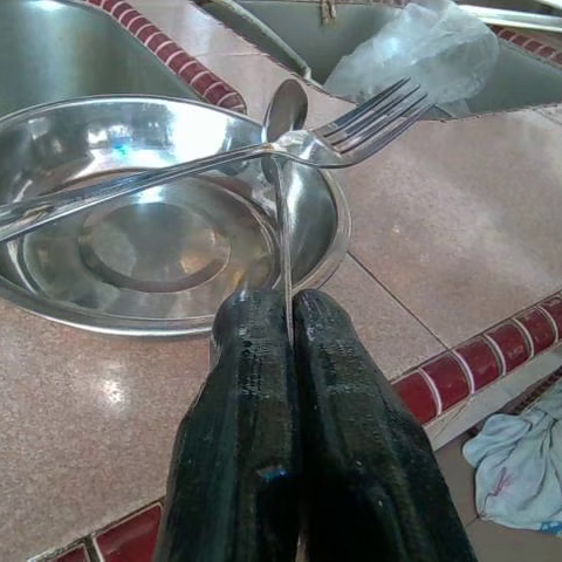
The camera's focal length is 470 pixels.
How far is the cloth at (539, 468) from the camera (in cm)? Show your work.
Physical size ~ 27.1 cm
Edges: (539, 399), (539, 530)
Apparent size = 530 - 399 = 131 px
Depth = focal length * physical size / apparent size = 470 * 27.1 / 131 = 97.2 cm
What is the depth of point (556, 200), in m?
0.290
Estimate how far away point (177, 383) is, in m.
0.152
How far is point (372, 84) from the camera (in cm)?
59.9
